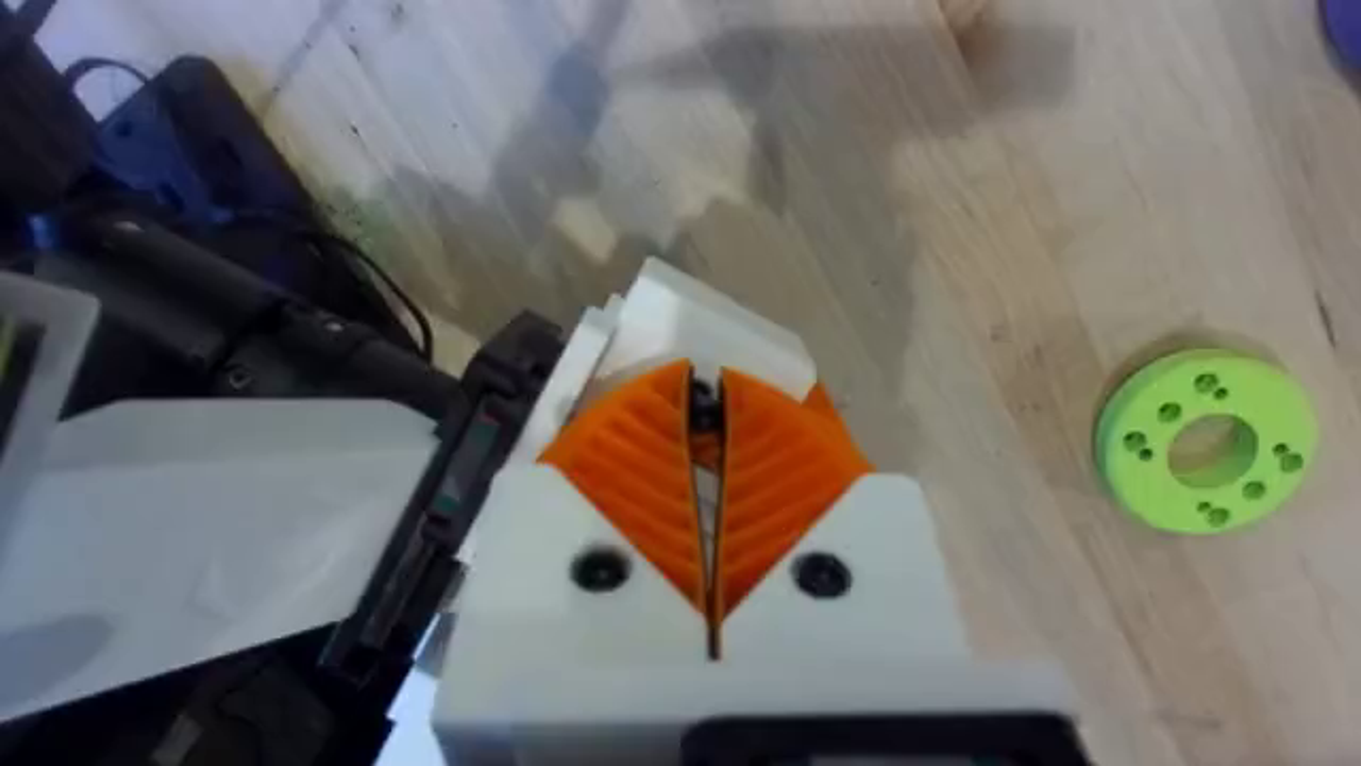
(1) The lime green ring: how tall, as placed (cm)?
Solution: It's 2.1 centimeters tall.
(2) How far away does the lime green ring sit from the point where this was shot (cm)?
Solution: 35.2 centimeters or so.
